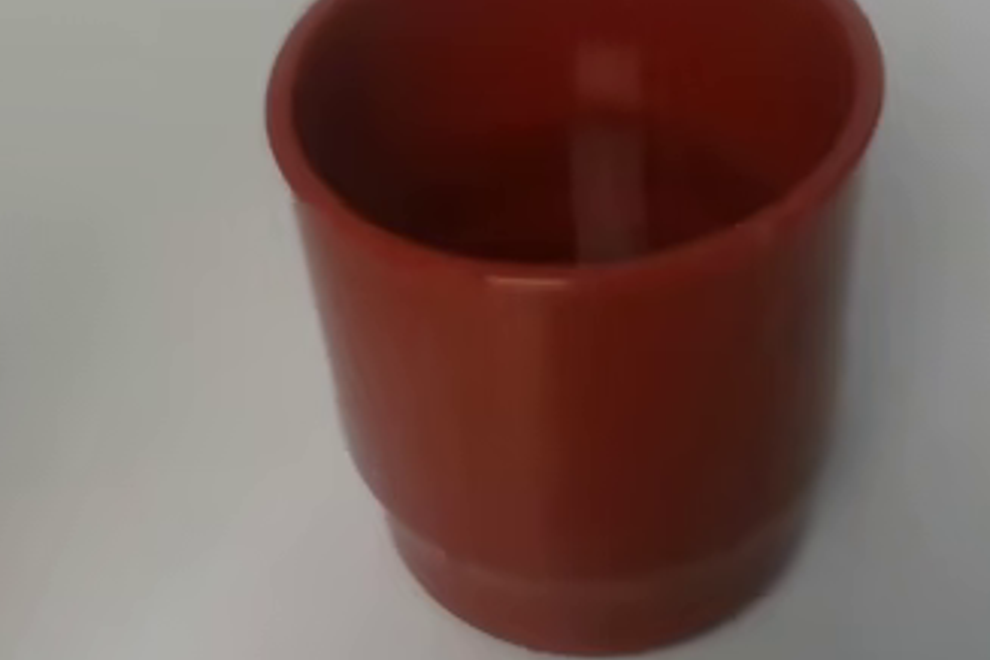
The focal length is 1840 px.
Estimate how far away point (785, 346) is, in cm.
24.3
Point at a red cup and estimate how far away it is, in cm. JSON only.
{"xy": [570, 128], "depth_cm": 30.2}
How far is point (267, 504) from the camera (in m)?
0.32
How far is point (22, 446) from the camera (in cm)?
33.1
